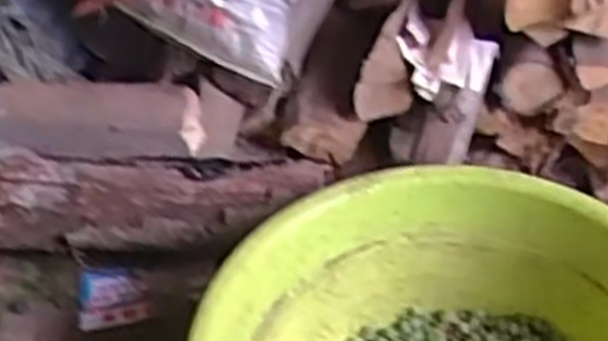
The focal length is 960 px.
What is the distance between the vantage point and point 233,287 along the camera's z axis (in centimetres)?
90.6

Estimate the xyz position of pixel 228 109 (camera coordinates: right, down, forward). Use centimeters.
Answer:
(-9.6, -7.9, 125.0)

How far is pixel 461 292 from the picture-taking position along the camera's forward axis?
1035 mm

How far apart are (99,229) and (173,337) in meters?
0.152

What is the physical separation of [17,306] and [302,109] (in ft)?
1.353

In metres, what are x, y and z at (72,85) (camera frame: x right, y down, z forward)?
(-0.287, -0.107, 1.228)

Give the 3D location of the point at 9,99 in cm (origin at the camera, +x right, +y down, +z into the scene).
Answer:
(-36.9, -9.0, 124.2)

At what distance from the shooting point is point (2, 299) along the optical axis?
118.7 cm

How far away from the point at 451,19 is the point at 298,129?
231 mm

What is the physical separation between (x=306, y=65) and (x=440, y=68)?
22.9cm

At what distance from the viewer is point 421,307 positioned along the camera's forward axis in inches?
41.48

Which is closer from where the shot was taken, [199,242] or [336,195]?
[336,195]

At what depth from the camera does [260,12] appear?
1070 millimetres

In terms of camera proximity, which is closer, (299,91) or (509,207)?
(509,207)

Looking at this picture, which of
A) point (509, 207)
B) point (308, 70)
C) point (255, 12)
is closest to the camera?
point (509, 207)

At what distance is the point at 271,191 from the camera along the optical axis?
1.077m

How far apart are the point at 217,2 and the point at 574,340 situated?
1.726ft

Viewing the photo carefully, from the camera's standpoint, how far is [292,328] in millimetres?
988

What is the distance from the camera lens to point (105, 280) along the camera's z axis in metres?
1.178

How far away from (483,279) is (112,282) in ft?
1.472

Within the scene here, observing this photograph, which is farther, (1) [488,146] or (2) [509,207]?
(1) [488,146]

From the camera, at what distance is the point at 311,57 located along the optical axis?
1.215 metres

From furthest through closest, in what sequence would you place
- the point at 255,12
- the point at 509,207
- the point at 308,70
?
1. the point at 308,70
2. the point at 255,12
3. the point at 509,207
